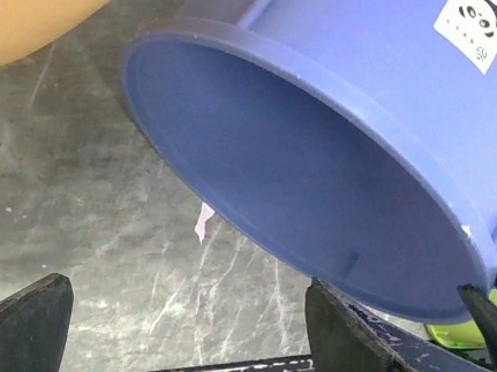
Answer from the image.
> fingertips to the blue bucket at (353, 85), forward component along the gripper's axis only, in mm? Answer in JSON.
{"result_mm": 77}
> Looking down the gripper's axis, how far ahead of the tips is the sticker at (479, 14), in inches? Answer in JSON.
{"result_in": 4.7}
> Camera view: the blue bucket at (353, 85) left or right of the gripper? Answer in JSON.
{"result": "right"}
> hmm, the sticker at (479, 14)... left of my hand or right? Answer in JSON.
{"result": "right"}
